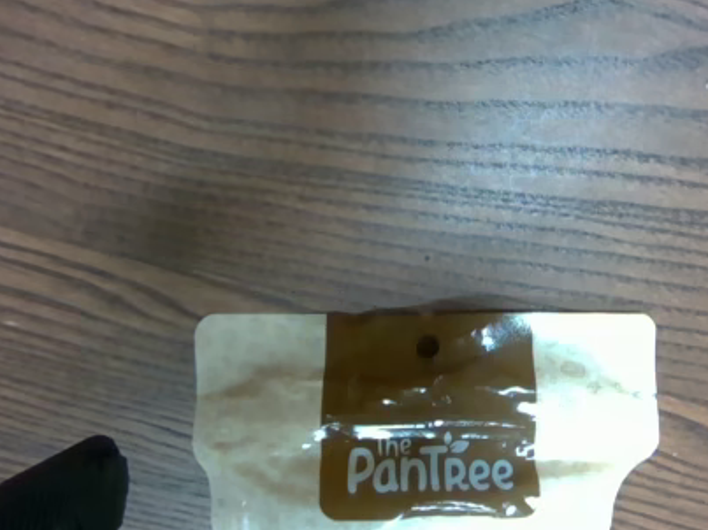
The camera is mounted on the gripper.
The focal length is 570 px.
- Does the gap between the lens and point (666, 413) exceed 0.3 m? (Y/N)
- N
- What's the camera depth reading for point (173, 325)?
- 0.199 m
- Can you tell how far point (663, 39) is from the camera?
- 0.171 m
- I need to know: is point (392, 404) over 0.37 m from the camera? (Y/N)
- N
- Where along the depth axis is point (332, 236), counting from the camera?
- 0.190 m
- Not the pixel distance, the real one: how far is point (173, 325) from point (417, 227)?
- 0.088 m
